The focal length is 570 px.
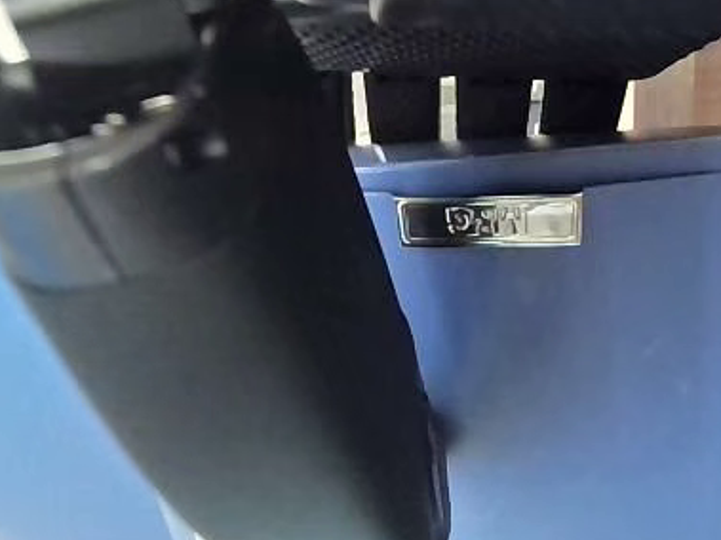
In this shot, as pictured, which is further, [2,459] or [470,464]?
[2,459]

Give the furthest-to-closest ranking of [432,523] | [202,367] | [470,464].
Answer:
[470,464] > [432,523] > [202,367]

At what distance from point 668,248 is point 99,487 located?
156mm

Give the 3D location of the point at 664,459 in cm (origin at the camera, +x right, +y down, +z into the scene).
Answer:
(6.2, 3.9, 11.1)

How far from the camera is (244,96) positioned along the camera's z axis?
54 millimetres

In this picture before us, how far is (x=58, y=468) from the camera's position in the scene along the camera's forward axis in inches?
6.75

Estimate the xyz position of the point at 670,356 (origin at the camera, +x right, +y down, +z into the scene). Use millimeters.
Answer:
(58, 16, 102)

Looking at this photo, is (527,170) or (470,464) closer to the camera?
(527,170)

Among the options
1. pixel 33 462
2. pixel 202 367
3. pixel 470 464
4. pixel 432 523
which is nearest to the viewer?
pixel 202 367

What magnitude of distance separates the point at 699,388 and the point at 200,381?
0.091 metres

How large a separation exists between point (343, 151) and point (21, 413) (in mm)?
138

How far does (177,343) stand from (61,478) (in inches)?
5.43

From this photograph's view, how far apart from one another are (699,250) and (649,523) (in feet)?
0.209

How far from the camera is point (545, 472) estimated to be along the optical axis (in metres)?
0.120

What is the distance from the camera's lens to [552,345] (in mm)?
107

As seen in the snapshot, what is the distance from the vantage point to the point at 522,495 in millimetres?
124

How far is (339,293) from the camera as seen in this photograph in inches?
2.55

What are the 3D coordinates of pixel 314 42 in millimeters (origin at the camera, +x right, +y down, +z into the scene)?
(-5, -28, 71)

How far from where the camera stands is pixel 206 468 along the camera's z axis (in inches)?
2.72

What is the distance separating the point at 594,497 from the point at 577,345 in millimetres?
38

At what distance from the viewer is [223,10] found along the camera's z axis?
0.054 m

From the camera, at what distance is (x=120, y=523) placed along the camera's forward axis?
0.175 meters

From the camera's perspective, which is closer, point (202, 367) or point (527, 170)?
point (202, 367)
